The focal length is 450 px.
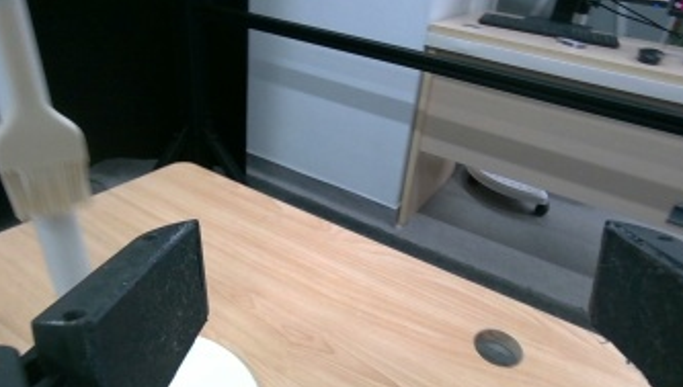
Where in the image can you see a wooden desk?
(581, 119)

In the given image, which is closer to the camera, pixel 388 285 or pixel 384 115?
pixel 388 285

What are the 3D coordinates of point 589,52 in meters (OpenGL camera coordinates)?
(0.710, 0.405, -1.253)

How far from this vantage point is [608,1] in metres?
1.539

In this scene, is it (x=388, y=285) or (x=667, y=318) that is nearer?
(x=667, y=318)

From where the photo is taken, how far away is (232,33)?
145.1 cm

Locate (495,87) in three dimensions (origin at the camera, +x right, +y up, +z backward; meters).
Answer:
(0.355, 0.245, -1.018)

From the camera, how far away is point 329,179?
1791mm

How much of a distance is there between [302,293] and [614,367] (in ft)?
1.087

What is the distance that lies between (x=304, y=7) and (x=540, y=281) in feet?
4.070

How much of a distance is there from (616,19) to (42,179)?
194.7cm

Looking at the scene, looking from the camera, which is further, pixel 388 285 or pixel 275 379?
pixel 388 285

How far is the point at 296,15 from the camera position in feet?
5.196

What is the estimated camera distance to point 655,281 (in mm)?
76

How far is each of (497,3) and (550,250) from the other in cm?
107.3

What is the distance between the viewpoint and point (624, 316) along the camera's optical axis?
8.4 centimetres

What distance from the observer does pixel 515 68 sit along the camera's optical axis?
1.269 metres

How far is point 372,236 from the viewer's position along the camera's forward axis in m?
1.637
